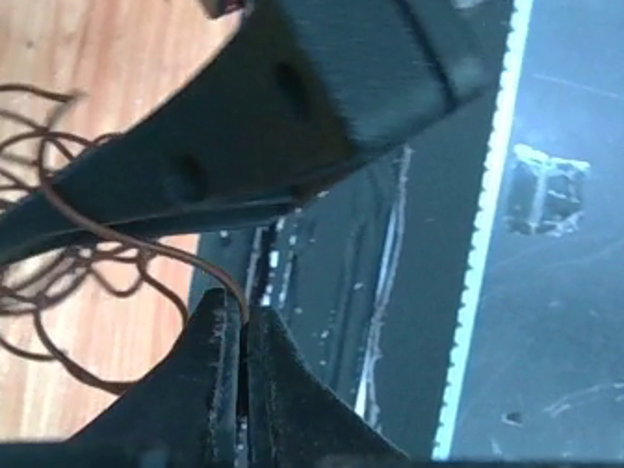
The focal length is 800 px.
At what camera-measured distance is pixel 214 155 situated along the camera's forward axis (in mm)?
115

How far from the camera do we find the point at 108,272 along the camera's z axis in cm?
34.5

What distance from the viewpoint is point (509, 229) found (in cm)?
45.5

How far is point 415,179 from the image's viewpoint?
0.42 m

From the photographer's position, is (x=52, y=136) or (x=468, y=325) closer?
(x=52, y=136)

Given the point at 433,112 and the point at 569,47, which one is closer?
the point at 433,112

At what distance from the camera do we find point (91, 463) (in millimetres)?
34

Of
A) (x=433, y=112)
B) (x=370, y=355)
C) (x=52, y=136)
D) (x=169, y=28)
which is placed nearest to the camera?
(x=433, y=112)

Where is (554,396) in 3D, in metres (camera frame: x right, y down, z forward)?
(0.141, 0.095, 0.485)

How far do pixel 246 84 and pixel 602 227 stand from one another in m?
0.43

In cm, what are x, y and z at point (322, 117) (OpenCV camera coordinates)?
(0.1, -1.3, 9.1)

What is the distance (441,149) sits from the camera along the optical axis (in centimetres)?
42.6

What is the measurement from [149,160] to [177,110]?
0.01 m

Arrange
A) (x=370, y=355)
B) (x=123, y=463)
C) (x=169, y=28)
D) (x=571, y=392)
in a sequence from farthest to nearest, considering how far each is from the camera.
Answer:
(x=571, y=392)
(x=370, y=355)
(x=169, y=28)
(x=123, y=463)

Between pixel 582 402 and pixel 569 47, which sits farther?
pixel 582 402

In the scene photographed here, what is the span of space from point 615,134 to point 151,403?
0.45 m

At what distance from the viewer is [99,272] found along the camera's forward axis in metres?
0.34

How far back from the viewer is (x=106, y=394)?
0.35 metres

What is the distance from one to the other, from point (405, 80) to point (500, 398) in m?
0.40

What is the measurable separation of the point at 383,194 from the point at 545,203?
110 mm

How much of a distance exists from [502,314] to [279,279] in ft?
0.46

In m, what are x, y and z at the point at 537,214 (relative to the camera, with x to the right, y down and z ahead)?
(0.126, -0.011, 0.464)

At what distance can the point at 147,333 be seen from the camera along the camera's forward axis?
359 millimetres
